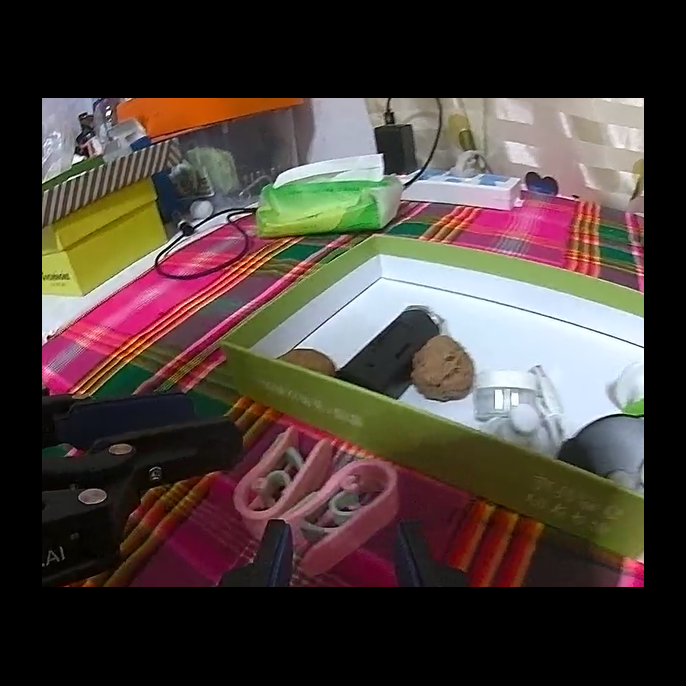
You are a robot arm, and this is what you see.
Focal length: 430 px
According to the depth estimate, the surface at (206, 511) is 0.16 metres from the camera.
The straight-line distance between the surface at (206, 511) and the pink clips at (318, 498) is 0.06 metres.
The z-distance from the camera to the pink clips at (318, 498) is 0.14 metres.
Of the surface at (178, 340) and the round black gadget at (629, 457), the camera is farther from the surface at (178, 340).
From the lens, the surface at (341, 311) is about 0.28 metres away.
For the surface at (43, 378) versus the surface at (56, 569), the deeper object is the surface at (43, 378).
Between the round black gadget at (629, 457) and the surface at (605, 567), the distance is 0.04 metres.
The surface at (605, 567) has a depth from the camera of 0.11 metres.
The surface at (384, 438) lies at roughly 0.16 metres from the camera.
